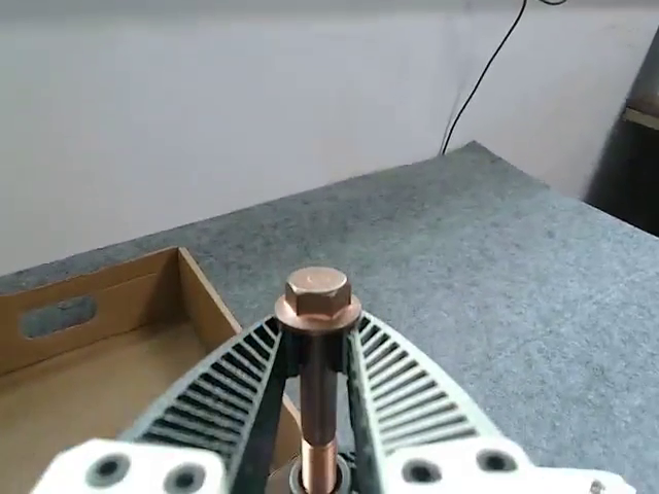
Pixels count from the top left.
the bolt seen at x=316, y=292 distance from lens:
113 mm
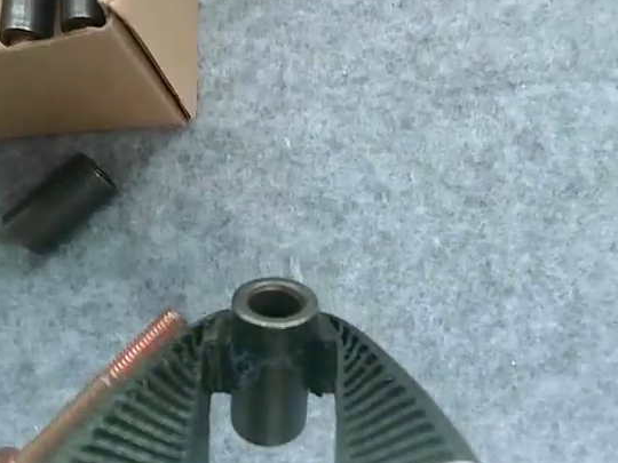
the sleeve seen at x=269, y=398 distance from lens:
112 mm
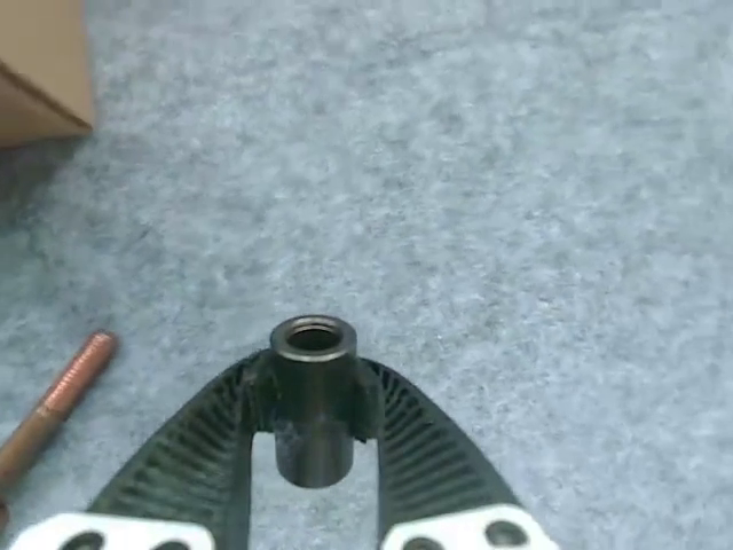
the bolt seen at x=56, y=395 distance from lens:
160 mm
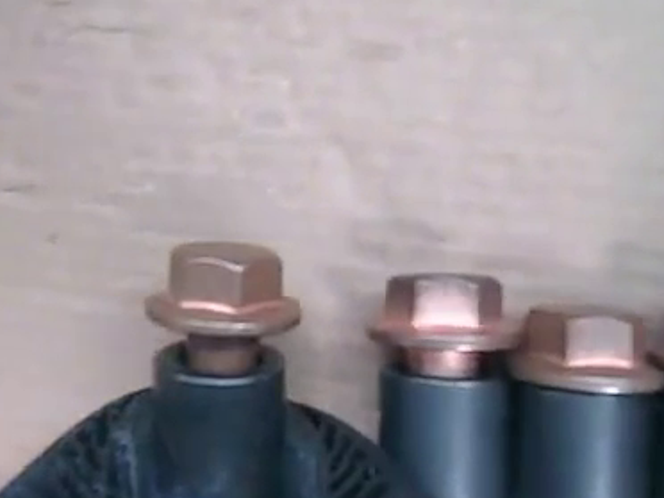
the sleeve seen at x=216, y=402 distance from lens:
108 mm
